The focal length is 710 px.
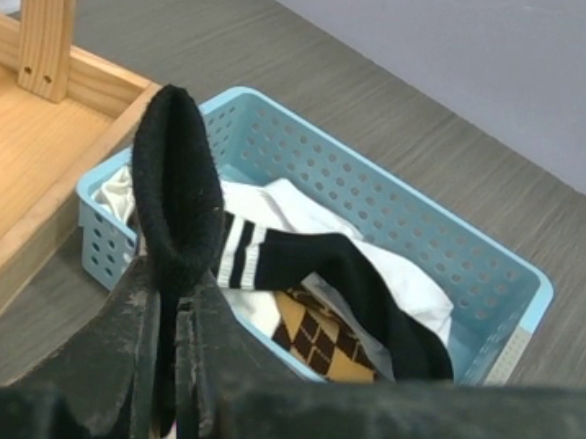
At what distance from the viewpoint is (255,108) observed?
0.61 m

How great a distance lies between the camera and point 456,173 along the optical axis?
0.76 m

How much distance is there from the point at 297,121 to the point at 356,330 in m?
0.18

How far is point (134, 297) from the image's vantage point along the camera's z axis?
11.5 cm

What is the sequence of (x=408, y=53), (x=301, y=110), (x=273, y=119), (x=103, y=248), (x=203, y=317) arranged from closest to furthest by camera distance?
(x=203, y=317) < (x=103, y=248) < (x=273, y=119) < (x=301, y=110) < (x=408, y=53)

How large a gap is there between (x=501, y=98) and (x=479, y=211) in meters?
0.17

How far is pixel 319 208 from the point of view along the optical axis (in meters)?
0.61

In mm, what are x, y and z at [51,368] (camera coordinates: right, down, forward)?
(-30, 19, 86)

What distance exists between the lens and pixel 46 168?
0.58 metres

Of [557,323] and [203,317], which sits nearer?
[203,317]

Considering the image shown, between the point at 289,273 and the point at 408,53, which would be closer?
the point at 289,273

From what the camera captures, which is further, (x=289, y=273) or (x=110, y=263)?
(x=289, y=273)

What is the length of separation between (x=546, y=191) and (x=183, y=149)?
27.43 inches

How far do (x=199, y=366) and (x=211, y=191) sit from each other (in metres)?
0.06

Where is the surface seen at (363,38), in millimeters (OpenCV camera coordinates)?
(84, -225, 893)

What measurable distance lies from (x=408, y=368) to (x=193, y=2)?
54.4 centimetres

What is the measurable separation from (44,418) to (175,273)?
0.09 meters

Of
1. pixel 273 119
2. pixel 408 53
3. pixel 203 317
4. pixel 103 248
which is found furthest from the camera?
pixel 408 53

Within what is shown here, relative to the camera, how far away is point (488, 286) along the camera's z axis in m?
0.57

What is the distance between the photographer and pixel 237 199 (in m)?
0.56

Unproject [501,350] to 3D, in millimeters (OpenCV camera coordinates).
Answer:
(133, 84, 489)

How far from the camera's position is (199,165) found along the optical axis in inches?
5.81

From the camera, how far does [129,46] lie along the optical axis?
0.75 metres
